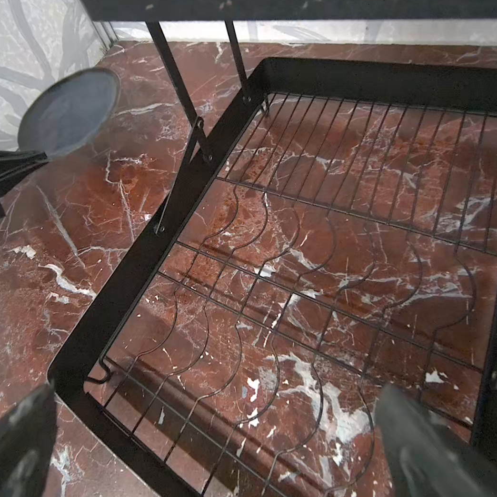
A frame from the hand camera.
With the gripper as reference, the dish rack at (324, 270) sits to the right.
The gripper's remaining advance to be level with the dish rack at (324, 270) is 20 cm.
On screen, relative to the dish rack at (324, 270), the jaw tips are lower.
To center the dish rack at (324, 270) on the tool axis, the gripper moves 11 cm to the right and 10 cm down.
